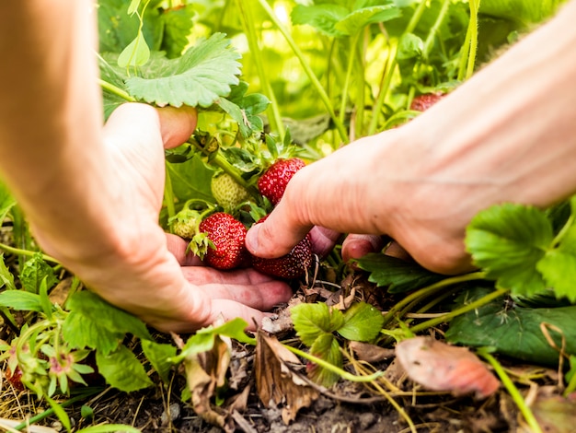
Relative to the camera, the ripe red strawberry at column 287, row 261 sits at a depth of 43.2cm.
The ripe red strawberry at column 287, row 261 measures 3.1cm across.
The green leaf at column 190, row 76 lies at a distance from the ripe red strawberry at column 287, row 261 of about 10.7cm.
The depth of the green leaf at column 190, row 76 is 41.4cm.
